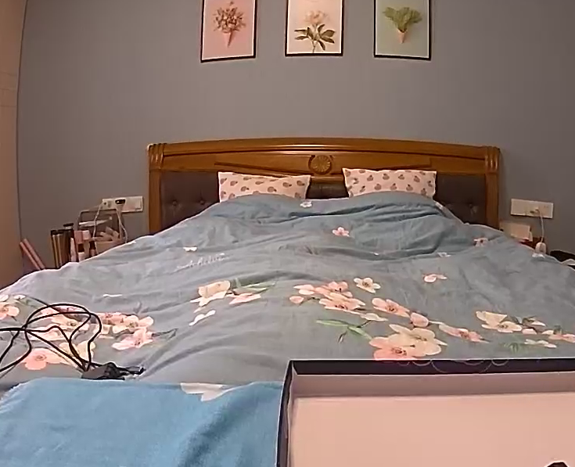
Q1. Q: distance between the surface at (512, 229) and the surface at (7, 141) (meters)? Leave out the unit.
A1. 2.92

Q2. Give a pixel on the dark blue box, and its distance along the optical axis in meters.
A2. (479, 447), 0.31 m

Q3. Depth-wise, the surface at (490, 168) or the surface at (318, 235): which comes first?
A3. surface at (318, 235)

